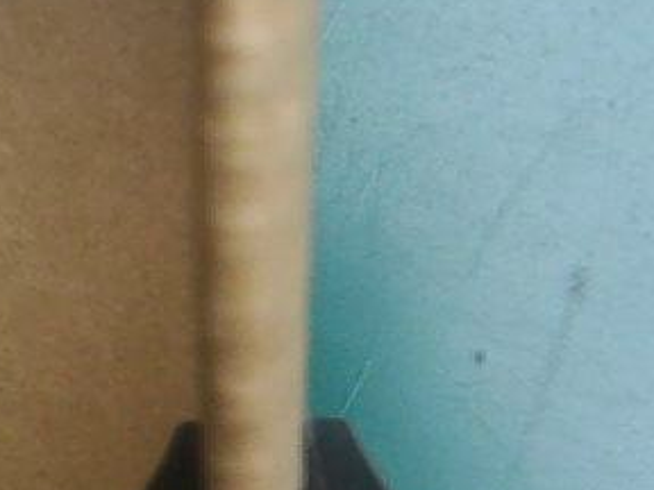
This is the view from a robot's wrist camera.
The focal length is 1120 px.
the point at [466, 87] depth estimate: 37.0 cm
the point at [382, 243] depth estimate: 36.3 cm
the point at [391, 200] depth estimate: 36.5 cm
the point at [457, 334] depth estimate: 35.6 cm
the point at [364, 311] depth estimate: 36.0 cm
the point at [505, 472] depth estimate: 34.7 cm
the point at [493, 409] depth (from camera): 35.1 cm
